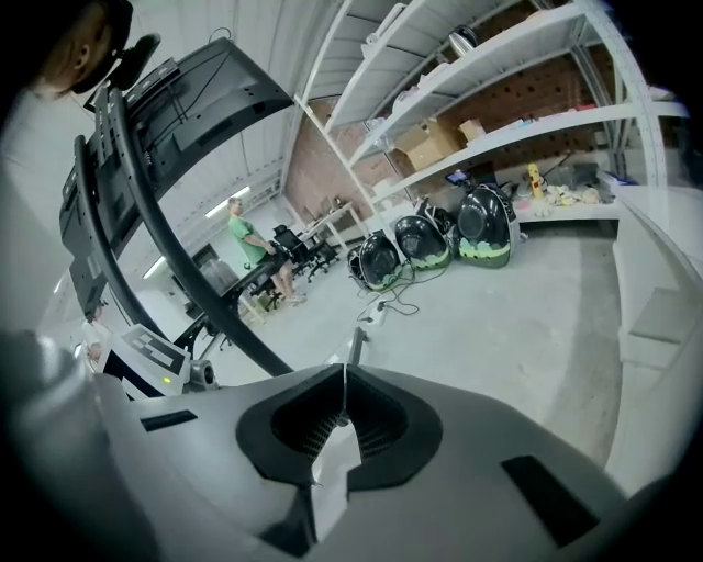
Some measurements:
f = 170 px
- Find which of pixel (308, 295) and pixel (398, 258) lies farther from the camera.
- Pixel (308, 295).
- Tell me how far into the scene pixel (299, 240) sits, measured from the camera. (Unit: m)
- 2.93 metres.
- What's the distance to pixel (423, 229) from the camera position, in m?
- 0.92 metres.
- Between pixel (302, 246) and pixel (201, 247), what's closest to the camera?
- Pixel (302, 246).
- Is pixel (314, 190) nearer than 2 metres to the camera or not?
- No.
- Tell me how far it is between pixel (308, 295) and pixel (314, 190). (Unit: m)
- 2.64 metres.
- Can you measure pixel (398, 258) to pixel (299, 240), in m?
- 2.24 metres.
